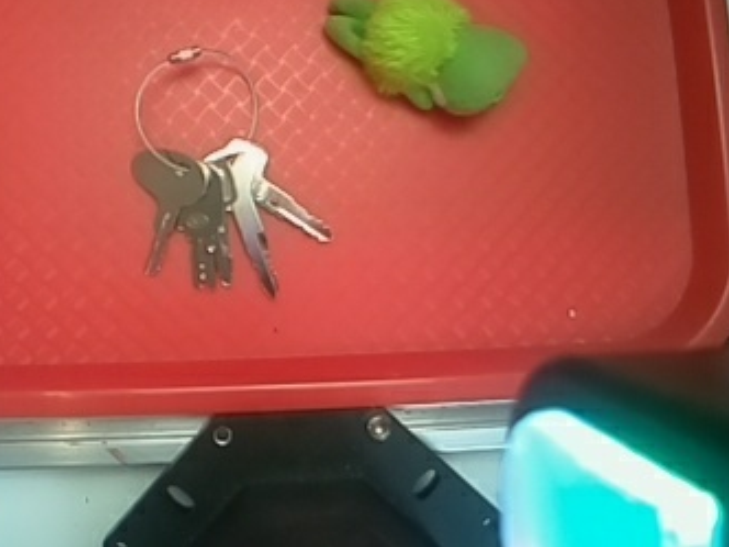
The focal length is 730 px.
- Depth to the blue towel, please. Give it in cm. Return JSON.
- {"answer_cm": null}
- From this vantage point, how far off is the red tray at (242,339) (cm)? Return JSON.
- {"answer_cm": 29}
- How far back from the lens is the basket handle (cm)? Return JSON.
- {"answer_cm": null}
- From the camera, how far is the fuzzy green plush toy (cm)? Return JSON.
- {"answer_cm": 27}
